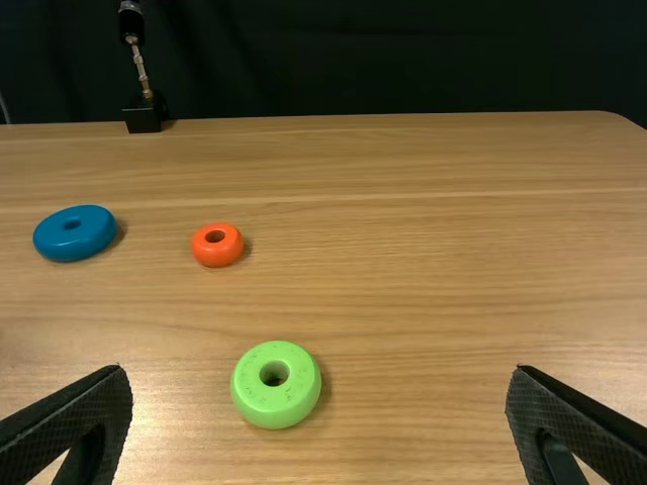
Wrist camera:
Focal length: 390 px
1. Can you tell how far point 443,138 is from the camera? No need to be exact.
52 centimetres
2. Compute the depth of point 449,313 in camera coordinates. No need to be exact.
29 centimetres
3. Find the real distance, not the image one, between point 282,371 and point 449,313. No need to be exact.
13 centimetres
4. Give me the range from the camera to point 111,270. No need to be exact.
33 centimetres
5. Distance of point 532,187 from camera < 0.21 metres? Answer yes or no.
no
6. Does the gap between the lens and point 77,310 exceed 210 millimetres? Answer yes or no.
yes
